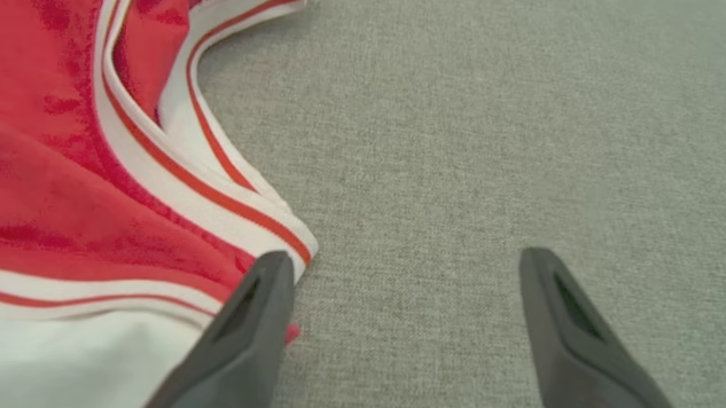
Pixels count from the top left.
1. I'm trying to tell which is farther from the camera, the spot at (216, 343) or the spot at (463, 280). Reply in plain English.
It would be the spot at (463, 280).
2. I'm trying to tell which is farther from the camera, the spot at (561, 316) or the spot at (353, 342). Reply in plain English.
It would be the spot at (353, 342).
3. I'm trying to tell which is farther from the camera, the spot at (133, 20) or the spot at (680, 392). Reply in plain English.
It would be the spot at (133, 20).
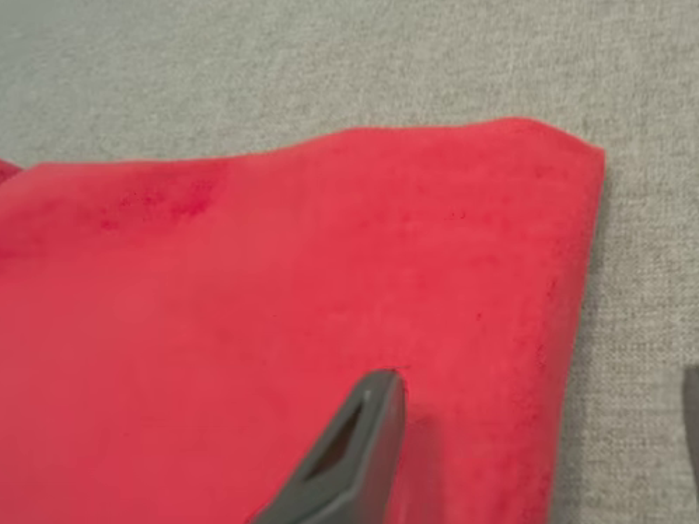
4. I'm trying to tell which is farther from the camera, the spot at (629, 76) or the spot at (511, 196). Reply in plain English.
It would be the spot at (629, 76).
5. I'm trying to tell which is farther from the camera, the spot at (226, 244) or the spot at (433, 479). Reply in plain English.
It would be the spot at (226, 244).
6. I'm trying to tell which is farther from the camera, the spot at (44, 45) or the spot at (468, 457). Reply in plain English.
It would be the spot at (44, 45).
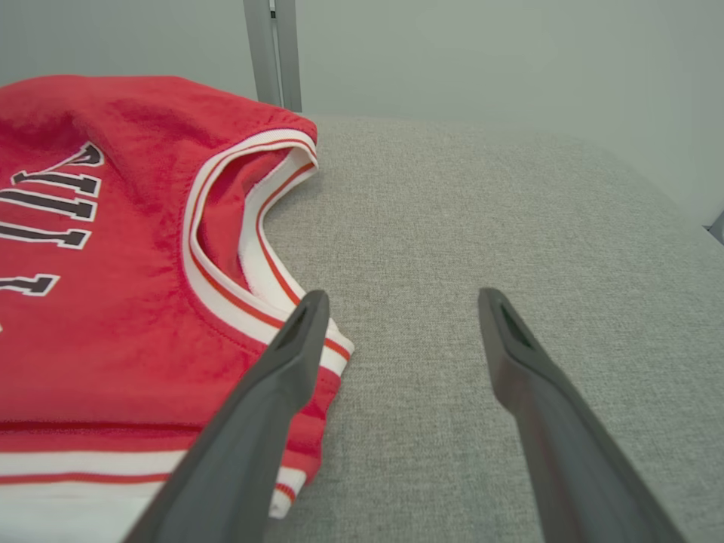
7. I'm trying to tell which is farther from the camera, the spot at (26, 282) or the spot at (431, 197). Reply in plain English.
It would be the spot at (431, 197).
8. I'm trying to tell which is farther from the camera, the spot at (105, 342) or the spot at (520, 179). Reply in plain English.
It would be the spot at (520, 179).
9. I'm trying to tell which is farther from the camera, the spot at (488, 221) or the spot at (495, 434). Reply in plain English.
It would be the spot at (488, 221).
